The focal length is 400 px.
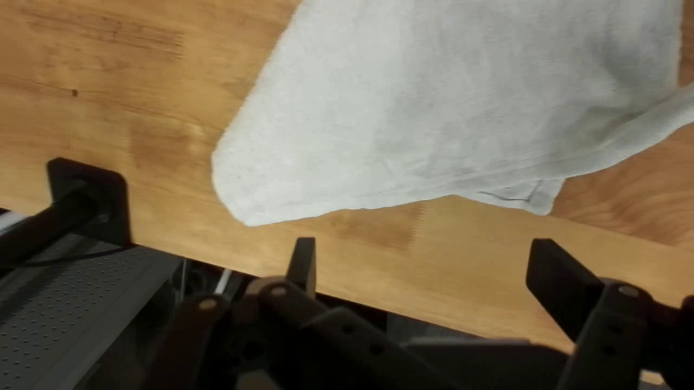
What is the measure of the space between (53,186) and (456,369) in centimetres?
42.4

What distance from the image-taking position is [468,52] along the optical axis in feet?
0.911

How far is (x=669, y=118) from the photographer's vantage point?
273 millimetres

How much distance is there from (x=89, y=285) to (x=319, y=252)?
961 mm

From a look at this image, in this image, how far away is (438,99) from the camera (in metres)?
0.295

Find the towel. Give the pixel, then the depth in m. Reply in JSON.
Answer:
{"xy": [434, 109], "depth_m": 0.298}

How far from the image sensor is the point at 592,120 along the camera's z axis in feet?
0.944

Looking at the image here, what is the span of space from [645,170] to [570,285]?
241 millimetres

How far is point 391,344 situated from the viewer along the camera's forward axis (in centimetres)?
8.7

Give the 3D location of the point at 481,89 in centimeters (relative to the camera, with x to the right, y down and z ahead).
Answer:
(9.6, -7.8, 28.7)

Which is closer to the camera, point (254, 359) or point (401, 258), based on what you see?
point (254, 359)

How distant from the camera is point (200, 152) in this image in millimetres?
352

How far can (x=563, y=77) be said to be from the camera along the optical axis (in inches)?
10.90

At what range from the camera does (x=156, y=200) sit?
0.382m

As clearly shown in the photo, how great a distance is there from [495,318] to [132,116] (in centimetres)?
38.9

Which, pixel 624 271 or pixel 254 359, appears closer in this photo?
pixel 254 359

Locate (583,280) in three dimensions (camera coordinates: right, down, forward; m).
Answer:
(0.074, 0.026, 0.126)

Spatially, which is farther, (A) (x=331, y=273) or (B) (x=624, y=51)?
(A) (x=331, y=273)
